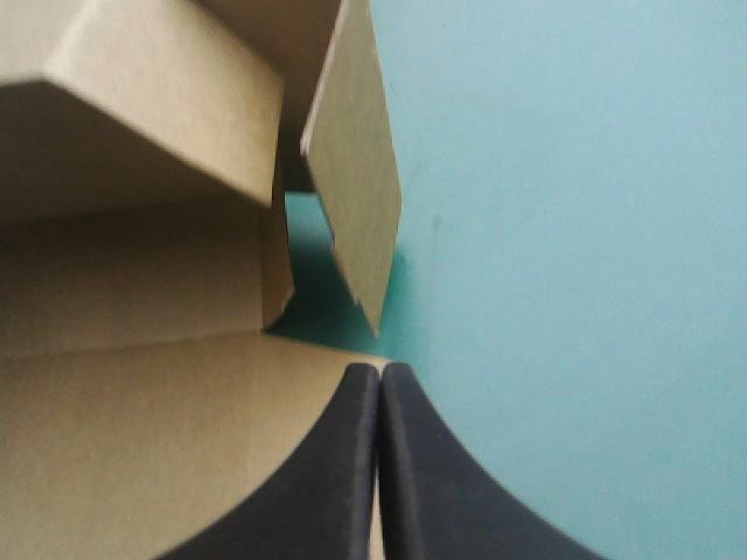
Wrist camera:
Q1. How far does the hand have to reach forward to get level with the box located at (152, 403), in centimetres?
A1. 21.0 centimetres

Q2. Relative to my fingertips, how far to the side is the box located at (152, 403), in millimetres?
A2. left 143 millimetres

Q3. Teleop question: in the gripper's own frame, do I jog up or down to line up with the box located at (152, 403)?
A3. down

